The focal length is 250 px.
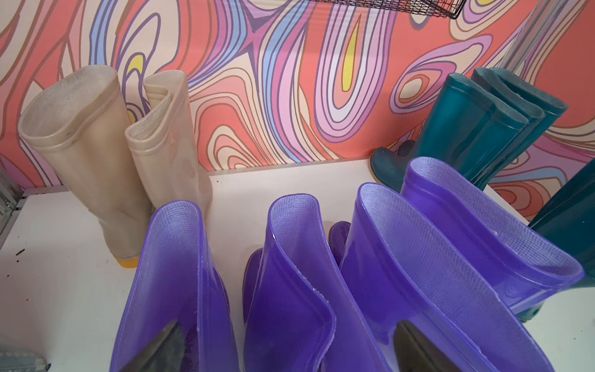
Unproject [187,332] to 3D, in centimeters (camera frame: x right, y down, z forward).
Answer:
(-7.4, 9.2, 16.6)

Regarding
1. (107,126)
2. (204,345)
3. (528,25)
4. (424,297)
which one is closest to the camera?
(204,345)

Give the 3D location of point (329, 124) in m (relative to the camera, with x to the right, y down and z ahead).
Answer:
(0.083, -0.152, 0.681)

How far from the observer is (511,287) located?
0.219 metres

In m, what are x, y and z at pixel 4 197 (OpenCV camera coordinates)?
(-0.595, 0.022, 0.492)

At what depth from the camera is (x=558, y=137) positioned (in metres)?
0.644

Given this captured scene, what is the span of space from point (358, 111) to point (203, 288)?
0.623 m

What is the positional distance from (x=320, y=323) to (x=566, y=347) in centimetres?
55.0

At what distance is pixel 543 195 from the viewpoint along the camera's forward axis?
68.9cm

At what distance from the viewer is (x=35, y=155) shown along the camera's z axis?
493 millimetres

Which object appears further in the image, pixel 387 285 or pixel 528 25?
pixel 528 25

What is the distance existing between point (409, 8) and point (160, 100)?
1.716 ft

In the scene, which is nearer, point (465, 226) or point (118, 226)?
point (465, 226)

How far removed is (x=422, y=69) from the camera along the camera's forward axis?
0.665 m

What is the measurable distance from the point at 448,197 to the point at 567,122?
0.627 m

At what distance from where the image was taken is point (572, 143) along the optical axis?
0.623m

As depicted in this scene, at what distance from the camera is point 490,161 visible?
0.500m

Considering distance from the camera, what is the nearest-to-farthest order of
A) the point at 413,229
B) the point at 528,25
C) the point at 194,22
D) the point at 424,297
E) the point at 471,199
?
the point at 424,297 < the point at 413,229 < the point at 471,199 < the point at 194,22 < the point at 528,25

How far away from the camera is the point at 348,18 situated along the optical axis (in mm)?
532

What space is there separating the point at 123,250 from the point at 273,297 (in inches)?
12.70

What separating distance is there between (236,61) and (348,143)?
369 mm

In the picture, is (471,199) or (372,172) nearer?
(471,199)

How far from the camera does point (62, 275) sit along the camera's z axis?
1.319 feet
